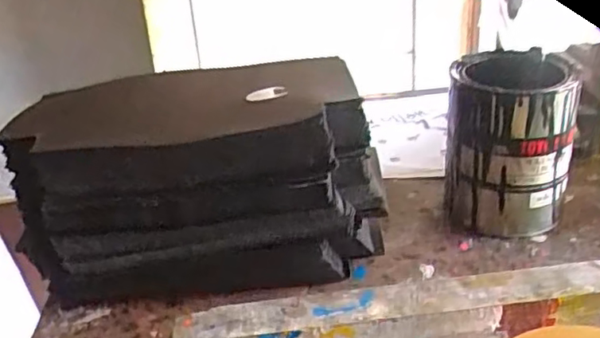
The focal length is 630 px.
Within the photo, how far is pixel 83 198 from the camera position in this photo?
0.47 m

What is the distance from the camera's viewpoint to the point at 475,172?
0.54m

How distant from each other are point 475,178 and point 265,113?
194mm

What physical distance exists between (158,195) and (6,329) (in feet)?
4.32

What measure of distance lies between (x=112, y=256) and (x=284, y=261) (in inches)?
5.25

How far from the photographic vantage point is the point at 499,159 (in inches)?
20.91

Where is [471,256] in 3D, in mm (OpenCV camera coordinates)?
(149, 76, 548)

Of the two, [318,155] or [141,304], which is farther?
[141,304]

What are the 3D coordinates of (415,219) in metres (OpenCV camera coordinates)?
(0.111, 0.049, 0.606)

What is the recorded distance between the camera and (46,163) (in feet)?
1.51

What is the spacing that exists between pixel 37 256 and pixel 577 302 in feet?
1.33

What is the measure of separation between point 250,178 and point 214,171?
28mm

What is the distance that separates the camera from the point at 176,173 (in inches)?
18.79

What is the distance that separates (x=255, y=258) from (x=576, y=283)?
23.8 centimetres

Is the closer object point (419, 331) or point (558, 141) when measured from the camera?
point (419, 331)

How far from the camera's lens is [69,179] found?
46.8cm

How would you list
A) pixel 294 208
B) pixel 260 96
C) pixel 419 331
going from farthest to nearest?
pixel 260 96 > pixel 294 208 > pixel 419 331

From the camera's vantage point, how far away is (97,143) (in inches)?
18.72

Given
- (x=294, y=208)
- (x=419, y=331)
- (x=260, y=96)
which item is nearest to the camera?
(x=419, y=331)

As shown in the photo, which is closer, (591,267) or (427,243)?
(591,267)

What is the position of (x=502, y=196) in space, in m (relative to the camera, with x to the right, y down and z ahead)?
(0.176, 0.024, 0.549)

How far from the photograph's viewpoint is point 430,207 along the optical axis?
24.21 inches

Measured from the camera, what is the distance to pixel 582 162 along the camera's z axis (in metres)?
0.67
